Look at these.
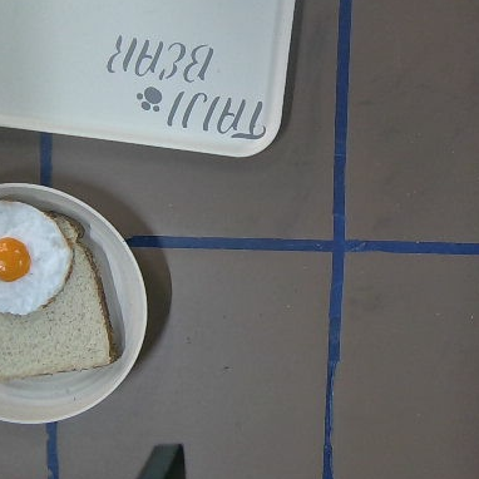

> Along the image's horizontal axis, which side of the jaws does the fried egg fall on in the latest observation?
Left
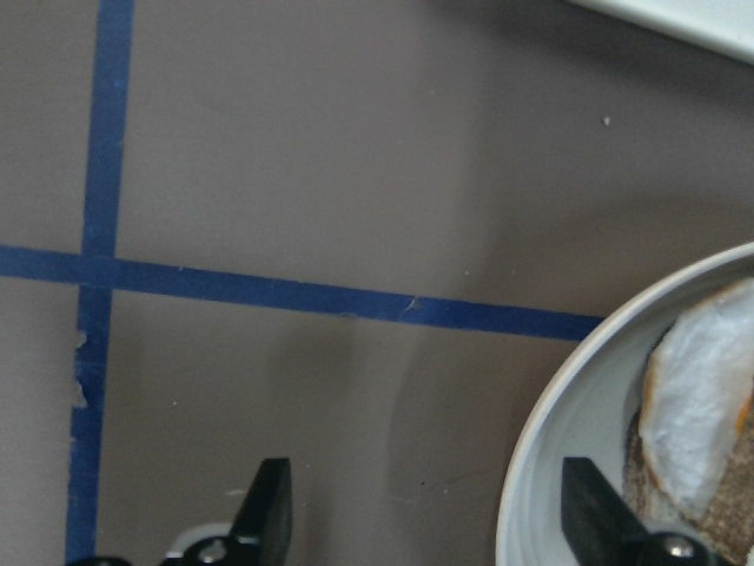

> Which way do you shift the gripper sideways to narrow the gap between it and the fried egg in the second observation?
Right
